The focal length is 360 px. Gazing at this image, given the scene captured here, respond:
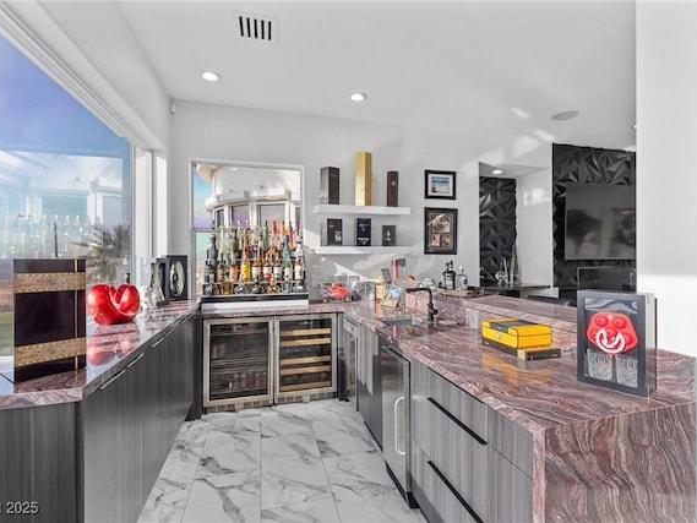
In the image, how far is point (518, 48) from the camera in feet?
8.14

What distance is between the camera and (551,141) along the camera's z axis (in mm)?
4475

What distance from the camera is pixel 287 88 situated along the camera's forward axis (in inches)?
125

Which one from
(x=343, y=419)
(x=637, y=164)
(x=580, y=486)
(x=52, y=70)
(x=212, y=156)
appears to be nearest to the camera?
(x=580, y=486)

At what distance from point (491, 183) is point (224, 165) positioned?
348 cm

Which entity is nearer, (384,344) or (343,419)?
(384,344)

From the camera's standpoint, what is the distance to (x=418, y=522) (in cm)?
172

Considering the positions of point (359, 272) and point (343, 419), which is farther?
point (359, 272)

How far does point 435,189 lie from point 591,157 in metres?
2.37

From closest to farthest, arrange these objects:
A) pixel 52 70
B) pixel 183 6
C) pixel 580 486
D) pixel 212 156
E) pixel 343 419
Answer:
pixel 580 486 → pixel 52 70 → pixel 183 6 → pixel 343 419 → pixel 212 156

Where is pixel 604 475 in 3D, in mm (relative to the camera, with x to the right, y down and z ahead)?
(699, 584, 968)

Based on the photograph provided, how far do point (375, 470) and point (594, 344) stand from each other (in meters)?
1.51

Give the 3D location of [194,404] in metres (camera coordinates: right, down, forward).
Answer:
(-1.19, 1.11, 2.87)

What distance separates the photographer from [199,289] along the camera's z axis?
3.48 m

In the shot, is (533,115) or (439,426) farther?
(533,115)

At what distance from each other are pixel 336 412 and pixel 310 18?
9.21ft

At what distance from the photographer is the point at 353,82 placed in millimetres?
3043

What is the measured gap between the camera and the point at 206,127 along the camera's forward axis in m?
3.45

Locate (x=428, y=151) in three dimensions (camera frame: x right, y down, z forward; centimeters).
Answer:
(91, -125, 410)

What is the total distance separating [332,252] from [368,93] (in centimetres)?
150

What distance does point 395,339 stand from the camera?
6.26ft

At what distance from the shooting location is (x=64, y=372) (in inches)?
48.5

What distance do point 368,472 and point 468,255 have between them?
2.78 m
